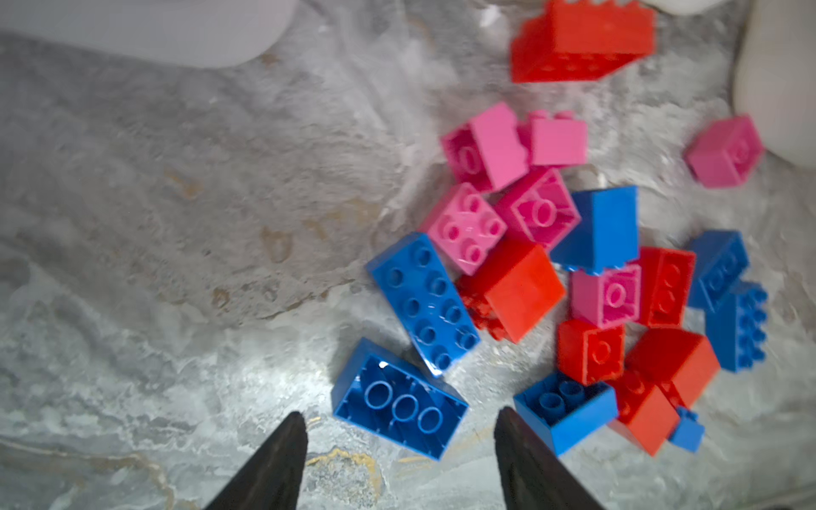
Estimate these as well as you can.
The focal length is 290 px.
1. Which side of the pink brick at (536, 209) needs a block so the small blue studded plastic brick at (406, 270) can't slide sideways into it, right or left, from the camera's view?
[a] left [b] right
a
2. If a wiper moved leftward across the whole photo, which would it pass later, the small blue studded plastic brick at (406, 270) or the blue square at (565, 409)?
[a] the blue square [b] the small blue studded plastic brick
b
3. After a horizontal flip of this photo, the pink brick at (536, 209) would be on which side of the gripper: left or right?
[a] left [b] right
a
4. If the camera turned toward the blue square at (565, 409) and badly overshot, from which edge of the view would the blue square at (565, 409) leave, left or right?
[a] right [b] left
b
